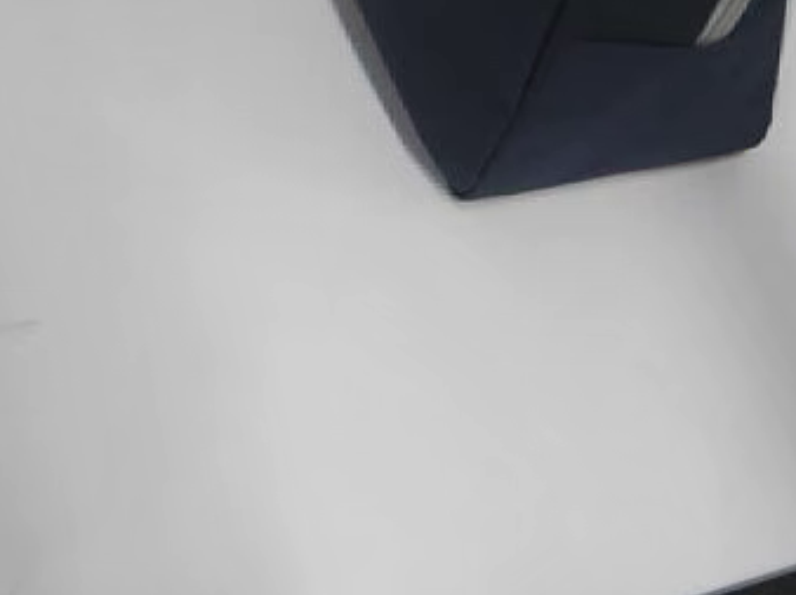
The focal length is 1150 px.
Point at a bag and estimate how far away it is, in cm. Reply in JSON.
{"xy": [571, 62], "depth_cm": 37.0}
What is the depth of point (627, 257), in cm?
44.1
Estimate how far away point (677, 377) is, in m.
0.425
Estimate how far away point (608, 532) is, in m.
0.397
